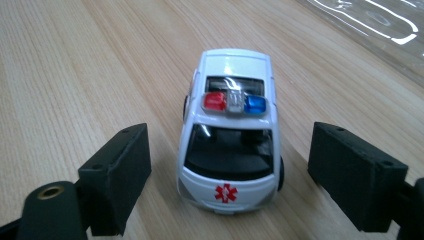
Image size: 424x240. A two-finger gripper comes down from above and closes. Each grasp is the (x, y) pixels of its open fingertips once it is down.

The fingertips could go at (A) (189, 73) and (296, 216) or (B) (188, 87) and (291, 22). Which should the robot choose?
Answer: A

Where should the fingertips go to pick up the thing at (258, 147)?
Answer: [[161, 135], [290, 138]]

